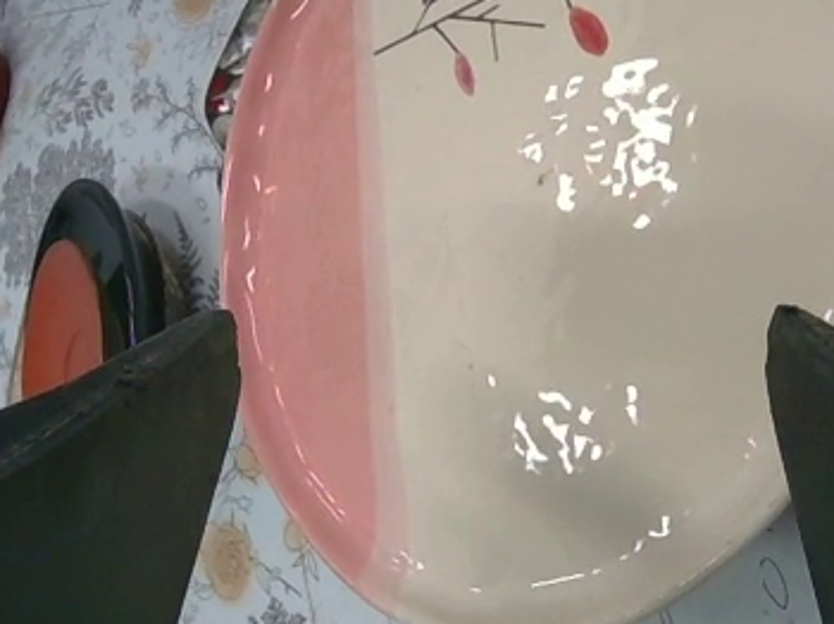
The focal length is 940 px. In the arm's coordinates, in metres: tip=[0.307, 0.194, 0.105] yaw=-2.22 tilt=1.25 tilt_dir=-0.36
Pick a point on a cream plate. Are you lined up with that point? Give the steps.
Cream plate: at (575, 113)
Going straight down, the gripper lands at: (659, 357)
Offset right in the picture ≈ -0.018 m
Offset up in the picture ≈ 0.055 m
Picture right, in the arm's axes = (cos(yaw), sin(yaw)) = (cos(-2.22), sin(-2.22)) = (-0.605, -0.797)
Picture up, in the arm's axes = (-sin(yaw), cos(yaw)) = (0.797, -0.605)
Move = offset right × picture right + offset up × picture up = -0.018 × (-0.605, -0.797) + 0.055 × (0.797, -0.605) = (0.055, -0.019) m
New position = tip + move = (0.307, 0.194) + (0.055, -0.019) = (0.362, 0.175) m
Distance to move = √(0.055² + (-0.019)²) = 0.058 m
Lined up (within 0.02 m)? 0.058 ≥ 0.02, so no
